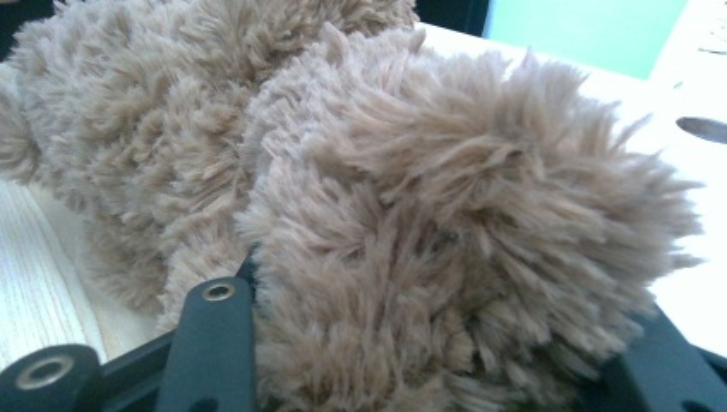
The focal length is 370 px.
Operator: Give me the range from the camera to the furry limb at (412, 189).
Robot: Roughly 65 millimetres.
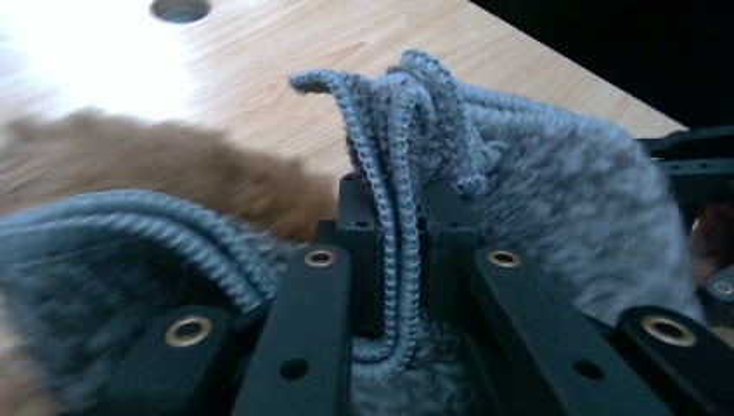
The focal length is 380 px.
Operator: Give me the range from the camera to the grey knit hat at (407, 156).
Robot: Roughly 90 millimetres.
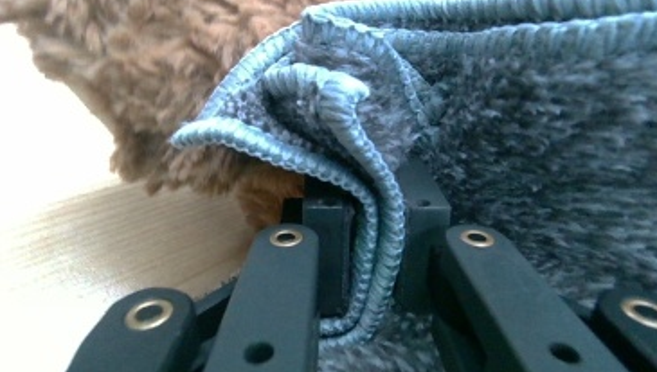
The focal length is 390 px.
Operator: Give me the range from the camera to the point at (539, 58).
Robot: Roughly 81 millimetres.
